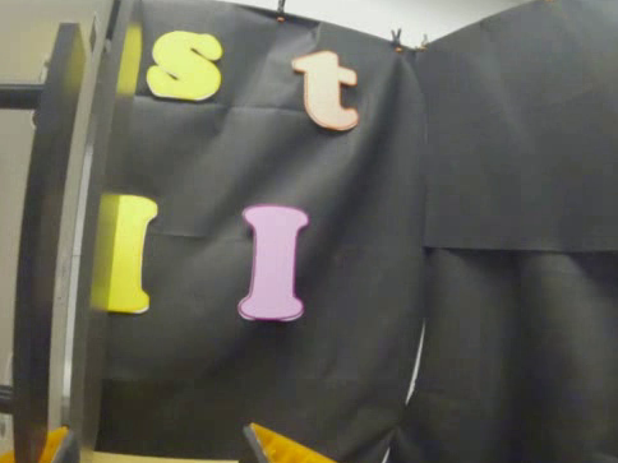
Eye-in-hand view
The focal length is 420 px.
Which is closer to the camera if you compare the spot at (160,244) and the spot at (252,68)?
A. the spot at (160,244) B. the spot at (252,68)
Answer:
A. the spot at (160,244)
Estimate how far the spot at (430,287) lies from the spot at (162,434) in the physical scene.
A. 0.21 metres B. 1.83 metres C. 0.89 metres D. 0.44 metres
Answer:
C. 0.89 metres
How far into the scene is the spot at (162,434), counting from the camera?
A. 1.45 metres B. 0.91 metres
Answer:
B. 0.91 metres
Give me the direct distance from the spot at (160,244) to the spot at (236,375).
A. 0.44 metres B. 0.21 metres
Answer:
A. 0.44 metres
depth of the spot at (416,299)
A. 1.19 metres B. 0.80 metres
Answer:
A. 1.19 metres
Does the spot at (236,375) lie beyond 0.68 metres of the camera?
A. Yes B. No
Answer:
A. Yes
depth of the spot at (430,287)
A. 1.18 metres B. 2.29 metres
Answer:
A. 1.18 metres
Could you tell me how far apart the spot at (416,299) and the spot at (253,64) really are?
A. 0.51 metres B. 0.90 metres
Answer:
B. 0.90 metres
